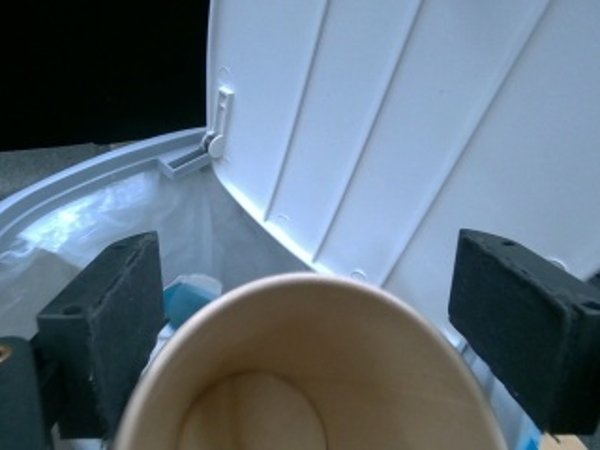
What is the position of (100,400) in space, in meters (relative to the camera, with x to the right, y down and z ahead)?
(-0.034, 0.030, 0.066)

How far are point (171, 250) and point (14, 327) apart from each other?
86 mm

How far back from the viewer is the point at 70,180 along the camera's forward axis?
0.16 m

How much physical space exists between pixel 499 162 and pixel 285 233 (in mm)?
100

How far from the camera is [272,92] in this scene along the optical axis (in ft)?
0.57

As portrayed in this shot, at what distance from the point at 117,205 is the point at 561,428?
17.3 cm

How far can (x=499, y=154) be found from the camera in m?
0.13

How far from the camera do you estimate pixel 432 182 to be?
0.15 m

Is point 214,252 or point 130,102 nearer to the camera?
point 214,252

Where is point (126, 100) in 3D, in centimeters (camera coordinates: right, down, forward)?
(-56.3, -40.5, 128.1)

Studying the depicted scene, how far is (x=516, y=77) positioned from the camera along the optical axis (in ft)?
0.40

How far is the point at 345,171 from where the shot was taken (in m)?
0.17

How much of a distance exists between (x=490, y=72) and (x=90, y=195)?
0.520 ft

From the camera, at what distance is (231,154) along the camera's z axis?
0.20m

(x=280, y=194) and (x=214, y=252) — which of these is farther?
(x=214, y=252)

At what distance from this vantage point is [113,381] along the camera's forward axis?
0.231 ft

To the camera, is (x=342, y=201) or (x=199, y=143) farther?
(x=199, y=143)

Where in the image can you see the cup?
[297, 375]

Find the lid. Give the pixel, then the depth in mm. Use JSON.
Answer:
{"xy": [439, 122], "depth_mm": 139}
